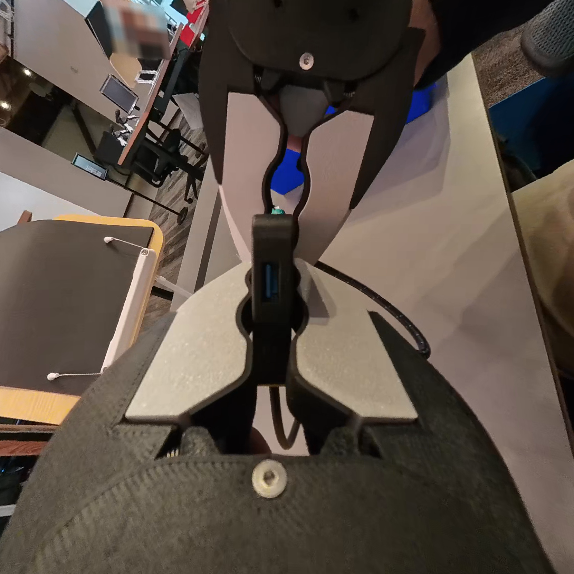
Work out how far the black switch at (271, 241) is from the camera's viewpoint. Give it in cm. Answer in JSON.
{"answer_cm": 8.5}

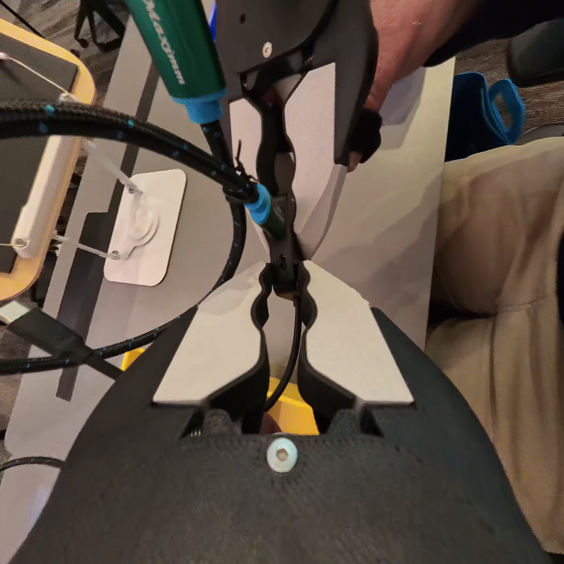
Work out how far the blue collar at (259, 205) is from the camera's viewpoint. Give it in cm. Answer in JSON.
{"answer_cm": 10.7}

